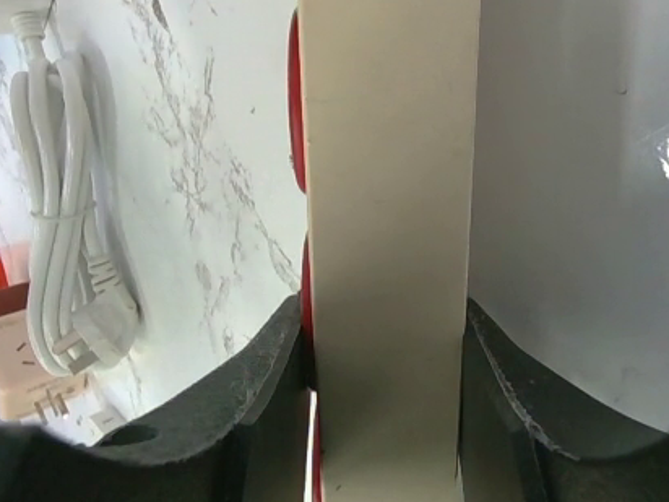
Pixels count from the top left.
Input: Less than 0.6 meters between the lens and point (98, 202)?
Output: yes
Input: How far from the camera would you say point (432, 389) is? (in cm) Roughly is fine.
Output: 12 centimeters
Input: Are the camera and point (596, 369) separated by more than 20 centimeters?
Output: no
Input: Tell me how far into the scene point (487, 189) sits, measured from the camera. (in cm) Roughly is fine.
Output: 14 centimeters
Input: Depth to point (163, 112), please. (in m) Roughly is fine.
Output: 0.27 meters
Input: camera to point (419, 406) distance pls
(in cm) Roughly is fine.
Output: 12 centimeters
